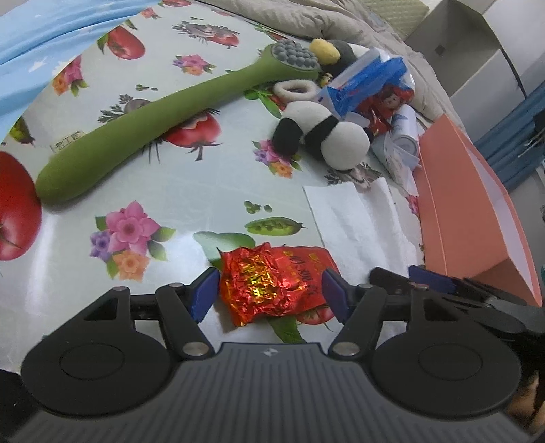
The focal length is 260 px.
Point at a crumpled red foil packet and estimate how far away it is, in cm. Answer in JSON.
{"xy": [268, 283], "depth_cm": 15.0}
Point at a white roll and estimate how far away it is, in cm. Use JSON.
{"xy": [405, 135], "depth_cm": 38.0}
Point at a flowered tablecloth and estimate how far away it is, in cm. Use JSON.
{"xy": [191, 191], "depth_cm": 19.7}
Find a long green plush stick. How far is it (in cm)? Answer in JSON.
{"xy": [135, 135], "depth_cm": 17.6}
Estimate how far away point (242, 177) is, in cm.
23.0
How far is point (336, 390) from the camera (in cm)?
4.4
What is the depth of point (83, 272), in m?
0.129
